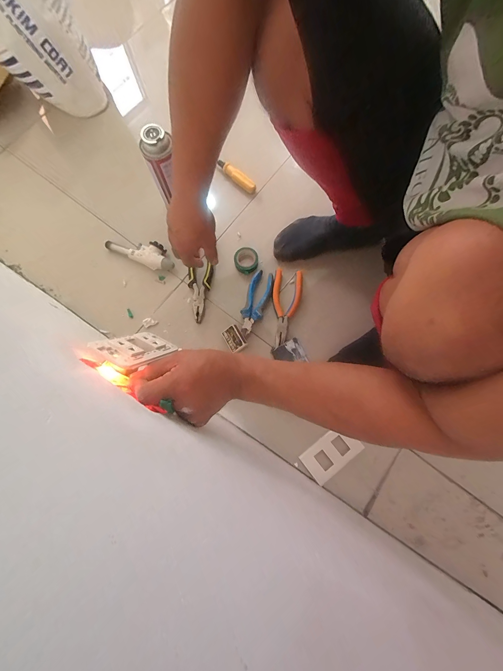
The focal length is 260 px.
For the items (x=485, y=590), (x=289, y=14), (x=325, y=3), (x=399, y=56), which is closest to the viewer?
(x=289, y=14)

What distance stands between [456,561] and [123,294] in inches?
34.02

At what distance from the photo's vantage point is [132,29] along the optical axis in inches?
63.19

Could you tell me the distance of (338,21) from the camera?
0.30 metres

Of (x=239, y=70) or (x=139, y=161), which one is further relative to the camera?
(x=139, y=161)

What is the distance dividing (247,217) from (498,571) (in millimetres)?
887

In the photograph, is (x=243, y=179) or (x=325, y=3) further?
(x=243, y=179)

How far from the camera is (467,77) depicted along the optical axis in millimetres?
208

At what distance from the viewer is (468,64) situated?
0.20 meters

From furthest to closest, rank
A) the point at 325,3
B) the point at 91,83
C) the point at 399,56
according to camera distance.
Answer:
the point at 91,83 > the point at 399,56 > the point at 325,3

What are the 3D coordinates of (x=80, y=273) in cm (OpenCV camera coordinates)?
(-41.1, -14.7, 63.9)

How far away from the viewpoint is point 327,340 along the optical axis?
603 millimetres

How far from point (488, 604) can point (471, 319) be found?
648 mm

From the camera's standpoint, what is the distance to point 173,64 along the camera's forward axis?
0.959 feet

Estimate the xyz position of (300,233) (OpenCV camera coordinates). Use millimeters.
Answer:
(114, -237, 622)

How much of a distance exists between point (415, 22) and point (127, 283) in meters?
0.60

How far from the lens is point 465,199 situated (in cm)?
23.2

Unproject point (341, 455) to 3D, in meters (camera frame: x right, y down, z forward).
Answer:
(0.185, 0.249, 0.538)

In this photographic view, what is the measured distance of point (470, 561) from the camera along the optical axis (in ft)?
1.57

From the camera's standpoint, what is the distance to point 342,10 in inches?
11.54

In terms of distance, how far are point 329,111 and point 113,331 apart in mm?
553

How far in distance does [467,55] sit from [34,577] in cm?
82.5
